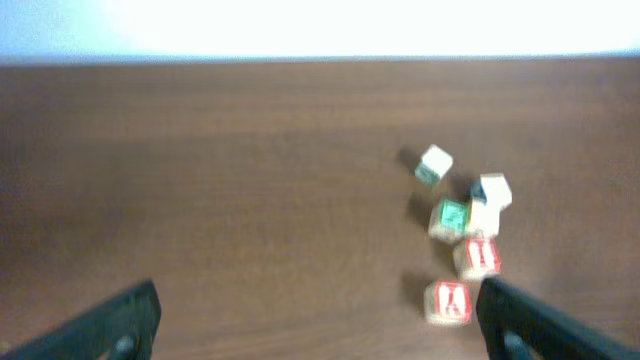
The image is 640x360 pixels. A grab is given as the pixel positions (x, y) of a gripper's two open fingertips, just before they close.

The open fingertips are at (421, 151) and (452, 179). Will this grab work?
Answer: Yes

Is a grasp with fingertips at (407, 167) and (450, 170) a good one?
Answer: Yes

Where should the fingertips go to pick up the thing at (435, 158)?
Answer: [[413, 157], [447, 184]]

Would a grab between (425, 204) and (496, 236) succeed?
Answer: Yes

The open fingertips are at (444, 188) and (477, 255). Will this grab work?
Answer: No

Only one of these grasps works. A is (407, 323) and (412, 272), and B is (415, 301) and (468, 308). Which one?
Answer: B

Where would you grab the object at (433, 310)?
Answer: [[433, 278], [452, 332]]

